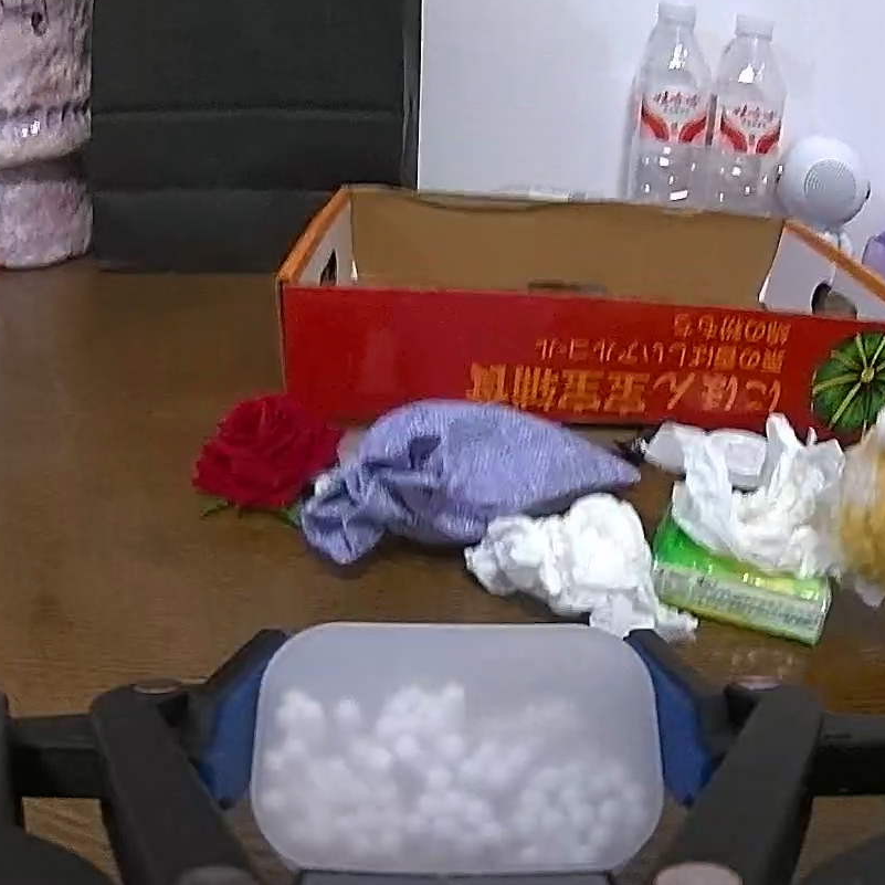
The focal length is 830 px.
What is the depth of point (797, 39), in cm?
60.7
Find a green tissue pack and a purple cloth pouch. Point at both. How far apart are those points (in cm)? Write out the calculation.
Green tissue pack: at (706, 582), depth ≈ 26.0 cm
Purple cloth pouch: at (430, 473), depth ≈ 26.2 cm
Difference across the image ≈ 9.7 cm
Depth difference = 26.2 − 26.0 = 0.2 cm
Distance = √(difference across the image² + depth difference²) = √(9.7² + 0.2²) = 9.7 cm
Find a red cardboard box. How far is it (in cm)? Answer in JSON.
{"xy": [614, 313], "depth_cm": 35.6}
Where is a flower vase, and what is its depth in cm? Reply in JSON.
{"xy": [19, 44], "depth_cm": 51.6}
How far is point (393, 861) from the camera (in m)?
0.106
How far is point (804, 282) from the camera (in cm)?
51.7
